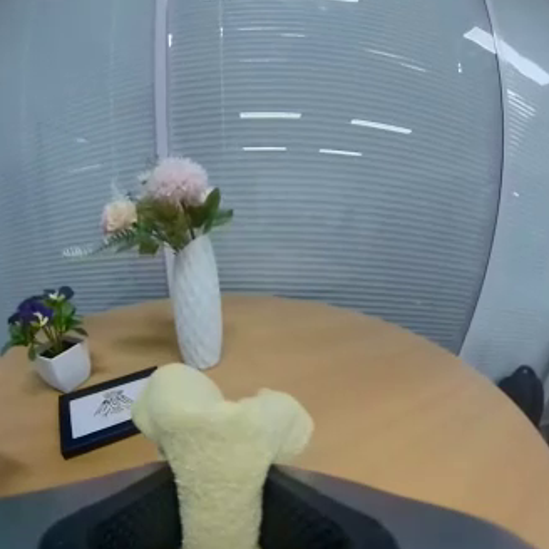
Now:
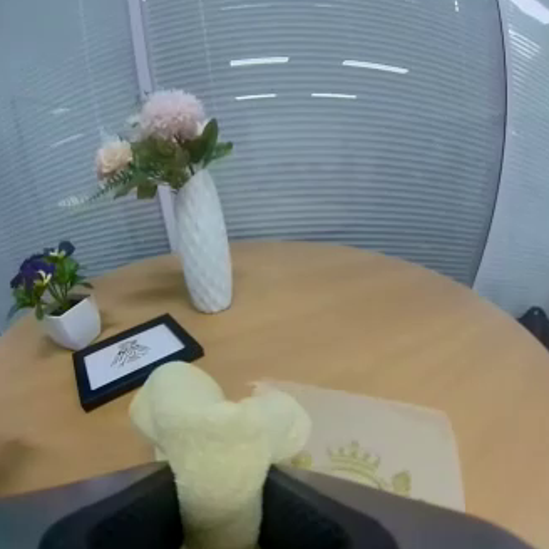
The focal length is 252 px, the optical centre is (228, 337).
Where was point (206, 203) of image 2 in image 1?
[203, 266]
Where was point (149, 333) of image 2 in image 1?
[136, 385]
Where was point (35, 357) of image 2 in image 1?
[24, 391]
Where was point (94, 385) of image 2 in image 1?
[76, 434]
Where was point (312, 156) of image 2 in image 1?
[311, 218]
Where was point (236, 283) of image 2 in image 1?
[226, 343]
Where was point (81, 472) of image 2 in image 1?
hidden
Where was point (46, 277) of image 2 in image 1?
[42, 319]
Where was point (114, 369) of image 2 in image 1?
[97, 418]
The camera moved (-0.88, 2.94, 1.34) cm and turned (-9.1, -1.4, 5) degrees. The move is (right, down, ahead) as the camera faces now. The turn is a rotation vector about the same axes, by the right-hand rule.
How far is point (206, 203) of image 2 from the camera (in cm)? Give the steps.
Same point in image 1: (203, 266)
Lens distortion: too large to triangulate
Depth by eye ~ 29.9 cm
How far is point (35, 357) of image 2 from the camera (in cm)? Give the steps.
Same point in image 1: (24, 391)
Lens distortion: too large to triangulate
Depth by eye ~ 34.8 cm
